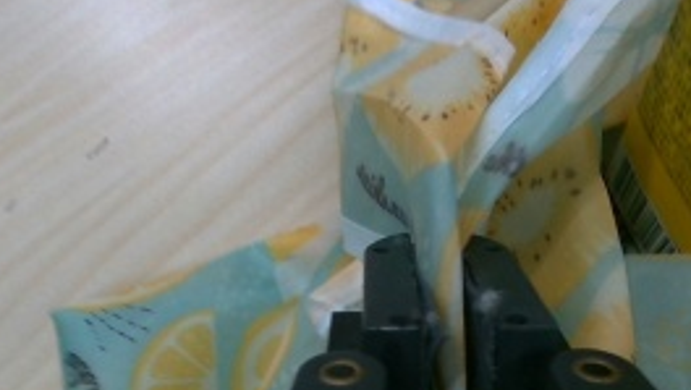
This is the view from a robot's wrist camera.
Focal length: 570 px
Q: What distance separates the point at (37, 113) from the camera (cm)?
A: 22.5 centimeters
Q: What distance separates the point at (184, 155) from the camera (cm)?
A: 19.9 centimeters
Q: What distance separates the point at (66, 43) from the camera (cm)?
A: 23.9 centimeters
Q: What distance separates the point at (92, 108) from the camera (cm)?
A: 22.0 centimeters
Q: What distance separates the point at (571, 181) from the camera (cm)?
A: 11.8 centimeters
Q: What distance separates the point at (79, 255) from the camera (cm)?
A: 19.2 centimeters
